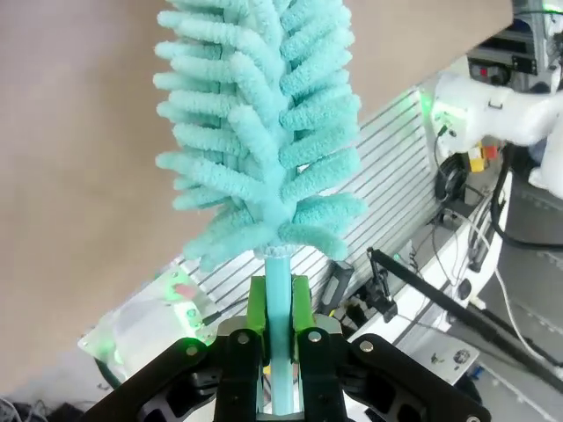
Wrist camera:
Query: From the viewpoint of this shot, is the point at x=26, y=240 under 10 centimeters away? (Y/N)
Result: N
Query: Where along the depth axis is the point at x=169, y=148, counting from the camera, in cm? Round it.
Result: around 27 centimeters
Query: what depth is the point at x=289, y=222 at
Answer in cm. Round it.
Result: around 10 centimeters
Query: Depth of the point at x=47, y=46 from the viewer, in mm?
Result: around 171 millimeters
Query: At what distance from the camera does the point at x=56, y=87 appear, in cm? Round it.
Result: around 19 centimeters
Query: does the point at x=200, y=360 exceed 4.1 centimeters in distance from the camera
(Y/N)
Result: Y
